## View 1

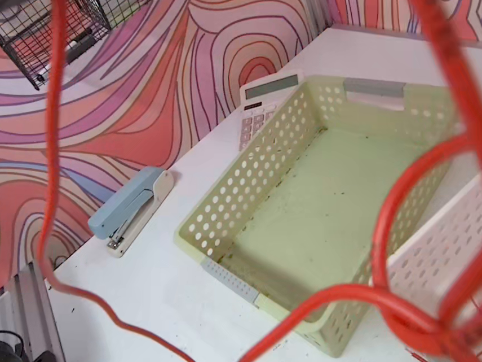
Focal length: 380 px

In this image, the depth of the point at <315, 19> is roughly 81.0 cm.
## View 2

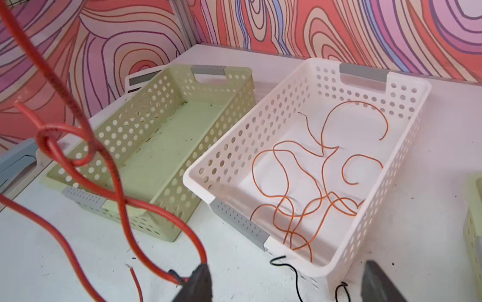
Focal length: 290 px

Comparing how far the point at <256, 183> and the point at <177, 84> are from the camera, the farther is the point at <177, 84>.
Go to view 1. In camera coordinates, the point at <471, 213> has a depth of 34.9 cm.
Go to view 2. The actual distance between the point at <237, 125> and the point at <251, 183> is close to 8.6 cm.
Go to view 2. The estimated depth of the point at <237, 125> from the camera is 40.6 cm.
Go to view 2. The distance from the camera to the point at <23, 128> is 69.5 cm.
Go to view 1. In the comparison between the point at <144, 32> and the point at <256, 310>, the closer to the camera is the point at <256, 310>.
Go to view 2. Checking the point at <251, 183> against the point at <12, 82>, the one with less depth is the point at <251, 183>.
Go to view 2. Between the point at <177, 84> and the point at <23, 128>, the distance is 35.1 cm.
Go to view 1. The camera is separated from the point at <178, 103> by 72.6 cm.
